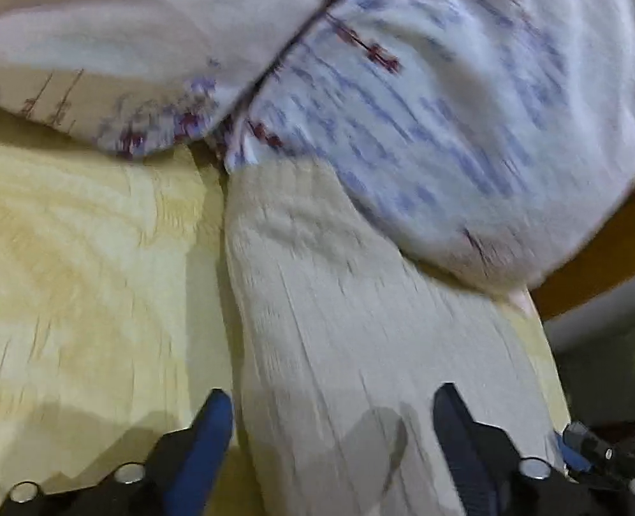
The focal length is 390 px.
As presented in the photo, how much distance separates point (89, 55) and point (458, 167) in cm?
19.0

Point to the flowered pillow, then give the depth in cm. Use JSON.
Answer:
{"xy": [465, 90], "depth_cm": 18.1}

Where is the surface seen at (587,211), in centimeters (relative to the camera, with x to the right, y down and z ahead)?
(23.7, -4.7, 29.0)

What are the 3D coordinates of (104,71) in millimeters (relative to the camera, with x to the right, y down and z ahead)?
(-78, -71, 119)

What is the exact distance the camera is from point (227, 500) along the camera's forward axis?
122 mm

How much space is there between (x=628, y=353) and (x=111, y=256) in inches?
133.81

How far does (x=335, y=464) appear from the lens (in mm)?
115

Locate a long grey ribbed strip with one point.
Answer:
(337, 364)

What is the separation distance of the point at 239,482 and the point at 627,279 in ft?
5.36

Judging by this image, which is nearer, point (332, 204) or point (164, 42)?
point (164, 42)

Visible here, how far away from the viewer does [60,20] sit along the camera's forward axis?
0.317ft

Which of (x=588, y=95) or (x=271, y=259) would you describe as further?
(x=588, y=95)

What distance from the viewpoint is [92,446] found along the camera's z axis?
0.10 m

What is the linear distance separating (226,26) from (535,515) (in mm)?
182

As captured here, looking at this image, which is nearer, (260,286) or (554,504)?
(554,504)

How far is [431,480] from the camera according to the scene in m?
0.12

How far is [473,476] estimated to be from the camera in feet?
0.26

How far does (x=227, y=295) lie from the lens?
0.564 ft

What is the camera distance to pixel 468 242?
0.27 metres

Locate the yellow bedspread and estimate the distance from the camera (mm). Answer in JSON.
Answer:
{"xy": [6, 262], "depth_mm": 105}
